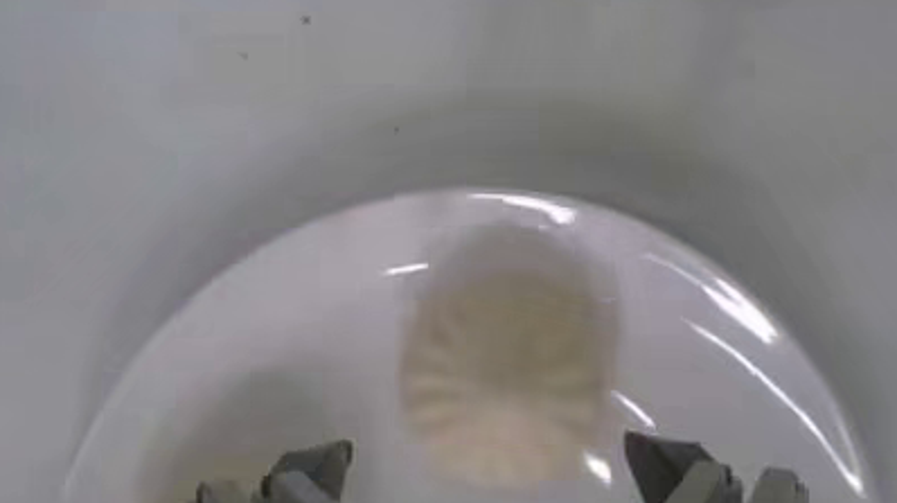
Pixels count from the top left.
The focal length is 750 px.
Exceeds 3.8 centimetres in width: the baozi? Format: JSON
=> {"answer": true}
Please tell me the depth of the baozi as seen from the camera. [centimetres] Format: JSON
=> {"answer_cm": 28.6}
